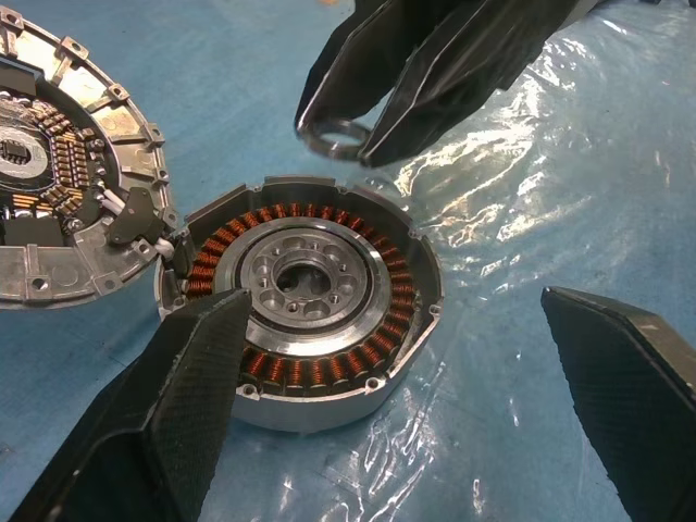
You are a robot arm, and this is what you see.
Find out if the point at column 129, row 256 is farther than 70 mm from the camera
Yes
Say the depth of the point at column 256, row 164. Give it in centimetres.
Approx. 22.2 cm
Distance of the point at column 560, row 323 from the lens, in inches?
Approx. 3.6 in
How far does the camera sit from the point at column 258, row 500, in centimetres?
Approx. 12.2 cm
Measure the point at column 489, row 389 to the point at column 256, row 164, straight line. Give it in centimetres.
Approx. 15.5 cm
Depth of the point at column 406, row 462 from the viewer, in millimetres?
Approx. 136 mm
